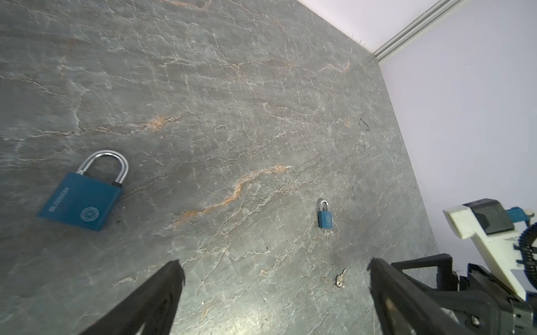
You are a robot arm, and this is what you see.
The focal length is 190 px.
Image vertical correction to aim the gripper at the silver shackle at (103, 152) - up
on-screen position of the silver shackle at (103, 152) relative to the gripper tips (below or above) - above
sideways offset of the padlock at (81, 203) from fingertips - left 14.8cm
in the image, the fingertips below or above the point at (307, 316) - above
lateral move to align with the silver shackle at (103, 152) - left 14.7cm
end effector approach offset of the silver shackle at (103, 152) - 9.4cm
